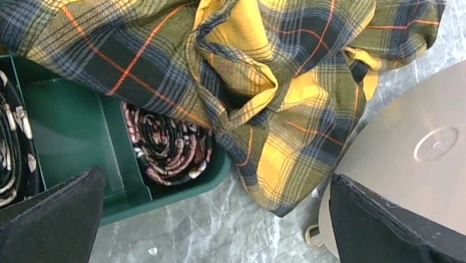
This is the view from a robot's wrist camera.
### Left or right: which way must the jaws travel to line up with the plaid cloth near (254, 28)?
Right

